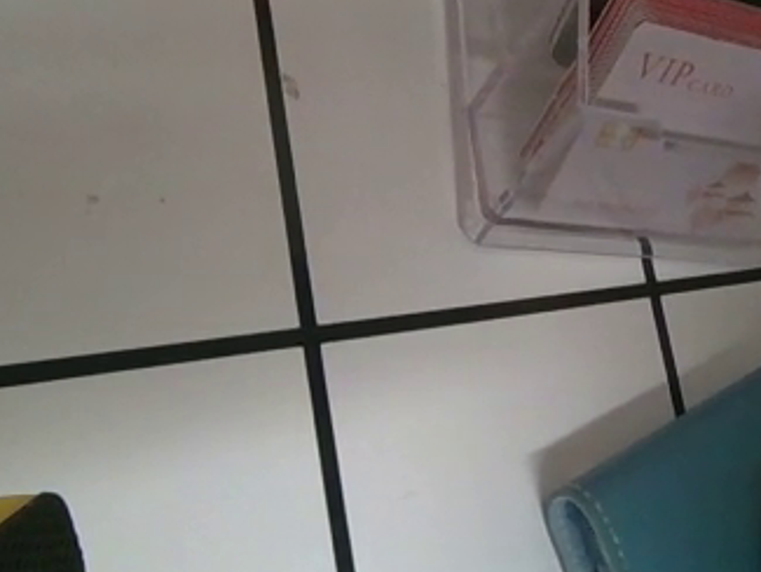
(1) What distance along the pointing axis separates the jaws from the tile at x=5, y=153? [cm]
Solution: 9.1
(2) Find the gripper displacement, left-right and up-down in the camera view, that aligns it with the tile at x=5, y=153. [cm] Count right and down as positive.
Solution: (-9.1, -0.4)
